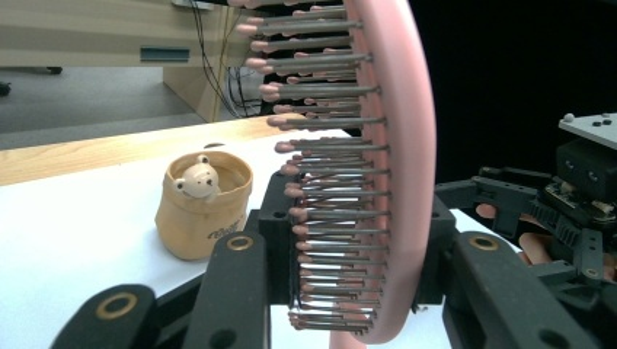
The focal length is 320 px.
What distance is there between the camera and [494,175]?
281mm

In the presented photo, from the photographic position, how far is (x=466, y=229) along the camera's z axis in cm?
45.8

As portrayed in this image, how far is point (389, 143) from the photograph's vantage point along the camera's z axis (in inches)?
2.54

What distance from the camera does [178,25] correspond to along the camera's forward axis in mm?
1349

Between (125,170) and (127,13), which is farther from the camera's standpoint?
(127,13)

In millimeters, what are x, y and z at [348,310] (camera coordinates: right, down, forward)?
(11, 37, 86)

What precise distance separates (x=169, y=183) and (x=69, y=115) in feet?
5.126

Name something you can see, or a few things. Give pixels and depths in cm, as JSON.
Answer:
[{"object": "cup", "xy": [204, 211], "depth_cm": 26.5}]

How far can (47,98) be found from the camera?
1.509 m

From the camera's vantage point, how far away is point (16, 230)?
27.2cm

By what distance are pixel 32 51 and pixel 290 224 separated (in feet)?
4.726

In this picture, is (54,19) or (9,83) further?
(9,83)

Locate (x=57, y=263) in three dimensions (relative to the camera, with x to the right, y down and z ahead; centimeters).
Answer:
(-20.7, 7.4, 25.8)

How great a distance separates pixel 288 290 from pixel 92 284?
9.62 inches

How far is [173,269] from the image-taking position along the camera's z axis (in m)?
0.283

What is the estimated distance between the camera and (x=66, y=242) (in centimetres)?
27.5

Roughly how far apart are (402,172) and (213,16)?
1.594 meters

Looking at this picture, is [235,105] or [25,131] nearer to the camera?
[25,131]
